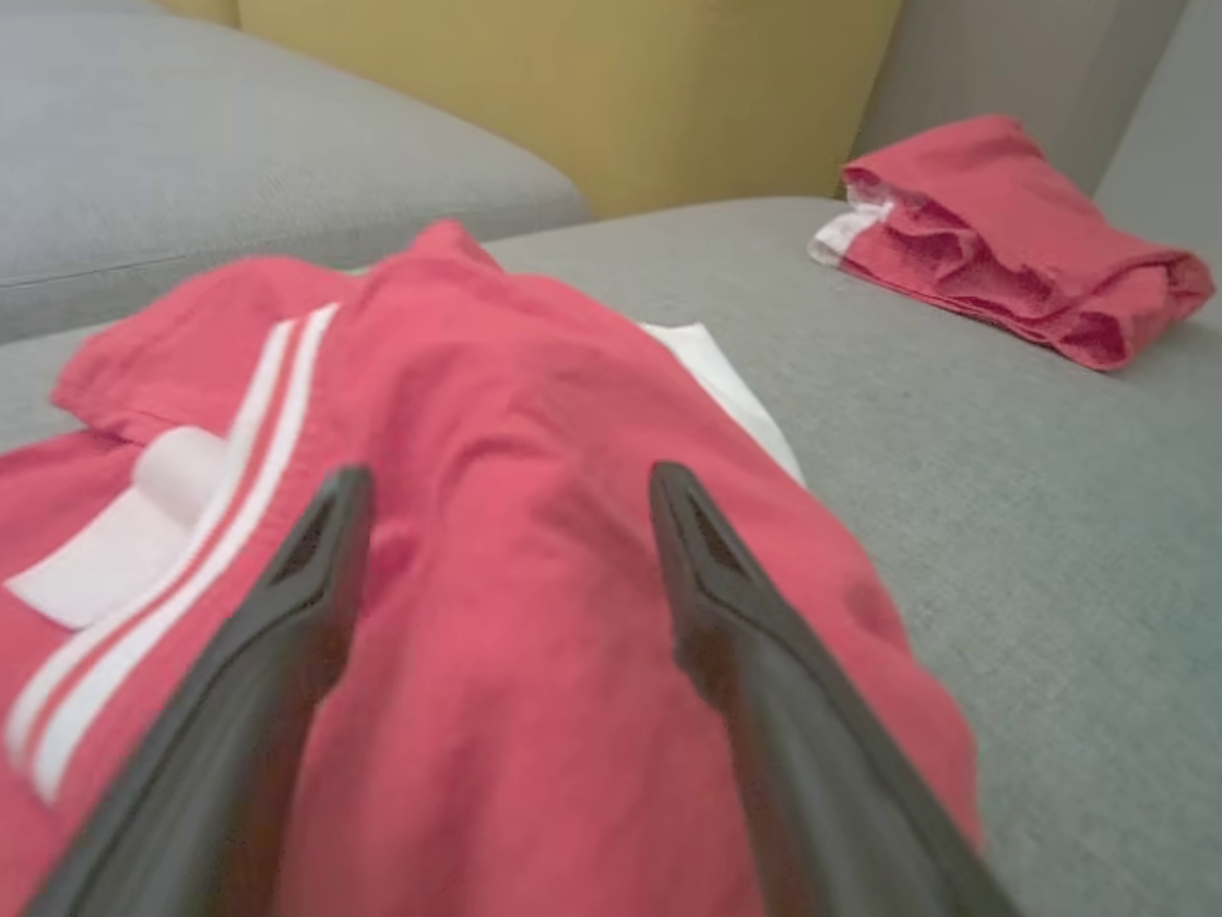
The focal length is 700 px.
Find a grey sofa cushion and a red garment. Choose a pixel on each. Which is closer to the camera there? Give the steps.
Grey sofa cushion: at (1144, 530), depth ≈ 20.7 cm
Red garment: at (998, 245), depth ≈ 32.5 cm
Compare the depths: 20.7 < 32.5
Closer to the camera: grey sofa cushion
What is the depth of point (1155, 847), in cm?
12.9
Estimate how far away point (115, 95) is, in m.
0.612
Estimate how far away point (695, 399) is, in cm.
13.8
